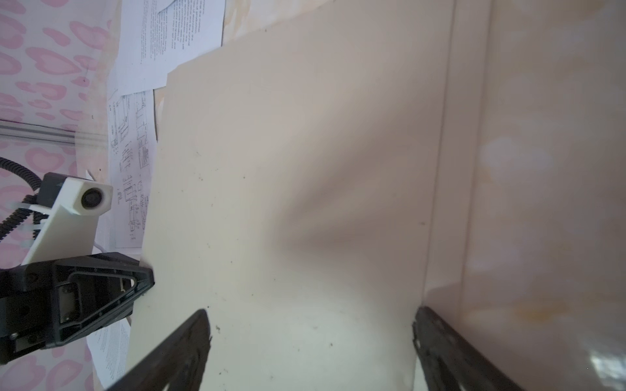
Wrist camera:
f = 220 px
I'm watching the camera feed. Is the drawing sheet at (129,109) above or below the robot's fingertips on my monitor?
In the camera image, the drawing sheet at (129,109) is above the robot's fingertips.
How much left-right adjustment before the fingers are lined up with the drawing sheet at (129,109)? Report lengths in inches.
10.7 in to the left, more or less.
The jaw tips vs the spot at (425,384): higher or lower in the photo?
The jaw tips are higher in the photo.
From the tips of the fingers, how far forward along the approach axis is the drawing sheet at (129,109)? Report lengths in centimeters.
Around 29.3 cm forward.
